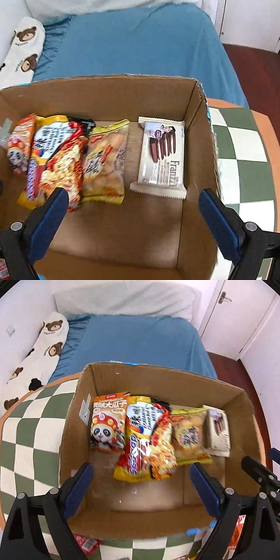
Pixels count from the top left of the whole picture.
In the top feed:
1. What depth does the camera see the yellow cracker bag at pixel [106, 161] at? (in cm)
Roughly 24.4 cm.
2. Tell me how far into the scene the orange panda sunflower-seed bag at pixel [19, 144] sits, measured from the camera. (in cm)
Roughly 25.2 cm.
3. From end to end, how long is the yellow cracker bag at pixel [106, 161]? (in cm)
Roughly 11.4 cm.
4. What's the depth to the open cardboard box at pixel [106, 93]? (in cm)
The camera is 23.9 cm from the open cardboard box at pixel [106, 93].
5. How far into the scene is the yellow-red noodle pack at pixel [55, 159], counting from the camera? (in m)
0.243 m from the camera.
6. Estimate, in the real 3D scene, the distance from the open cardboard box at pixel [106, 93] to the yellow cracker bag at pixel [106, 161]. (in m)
Estimated: 0.096 m.
